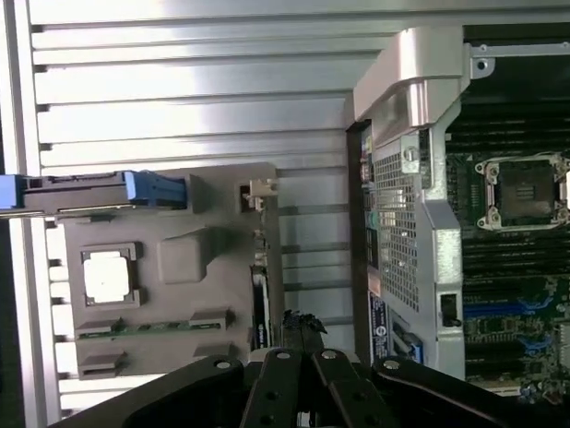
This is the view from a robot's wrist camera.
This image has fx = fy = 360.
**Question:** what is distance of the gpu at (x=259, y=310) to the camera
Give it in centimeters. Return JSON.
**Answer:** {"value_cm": 29.8}

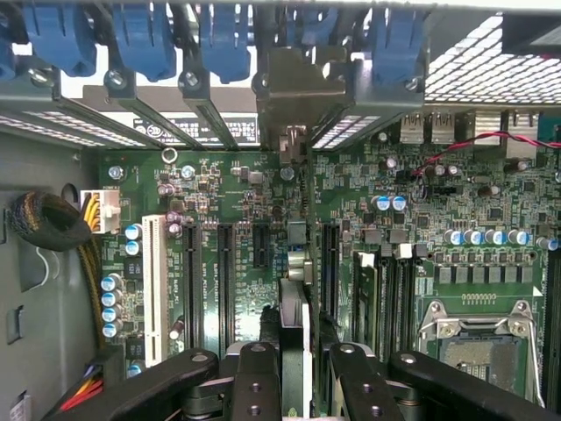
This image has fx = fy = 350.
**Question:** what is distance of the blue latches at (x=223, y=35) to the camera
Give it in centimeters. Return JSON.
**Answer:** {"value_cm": 8.1}

